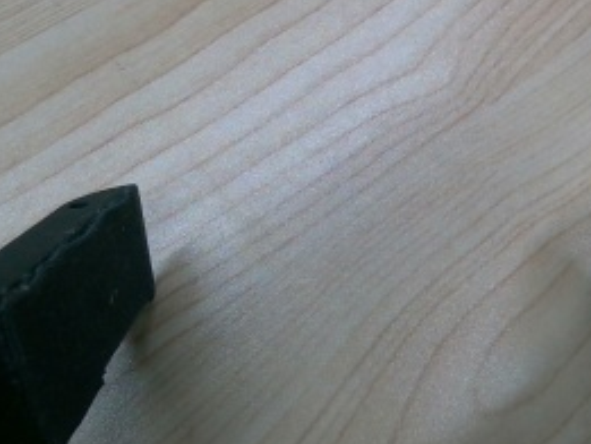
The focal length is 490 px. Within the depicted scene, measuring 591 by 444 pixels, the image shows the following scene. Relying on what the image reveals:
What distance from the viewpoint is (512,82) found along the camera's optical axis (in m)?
0.11

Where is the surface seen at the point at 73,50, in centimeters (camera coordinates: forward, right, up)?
(12.6, -5.4, 4.2)

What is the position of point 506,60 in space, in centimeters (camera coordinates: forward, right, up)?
(11.6, 5.2, 4.0)

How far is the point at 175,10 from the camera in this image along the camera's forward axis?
12.9 centimetres

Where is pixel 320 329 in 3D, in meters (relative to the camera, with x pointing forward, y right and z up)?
(0.096, 0.005, -0.021)

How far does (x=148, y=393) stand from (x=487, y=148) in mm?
86

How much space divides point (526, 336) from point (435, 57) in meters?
0.07

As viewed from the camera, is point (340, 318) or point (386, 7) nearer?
point (340, 318)

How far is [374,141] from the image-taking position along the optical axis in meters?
0.11

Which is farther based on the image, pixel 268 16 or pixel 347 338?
pixel 268 16

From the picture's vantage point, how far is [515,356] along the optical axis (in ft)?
0.30

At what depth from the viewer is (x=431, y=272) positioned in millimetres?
98

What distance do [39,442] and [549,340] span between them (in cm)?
8.5

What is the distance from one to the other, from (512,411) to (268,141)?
2.94 inches

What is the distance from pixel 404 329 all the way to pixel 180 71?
0.262ft

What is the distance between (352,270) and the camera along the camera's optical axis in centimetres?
9.9

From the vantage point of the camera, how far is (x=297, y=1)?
128mm

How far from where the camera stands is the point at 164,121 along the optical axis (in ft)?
0.38

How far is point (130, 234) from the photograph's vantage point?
0.09 m

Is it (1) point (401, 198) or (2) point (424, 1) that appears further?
(2) point (424, 1)

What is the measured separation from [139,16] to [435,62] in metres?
0.08
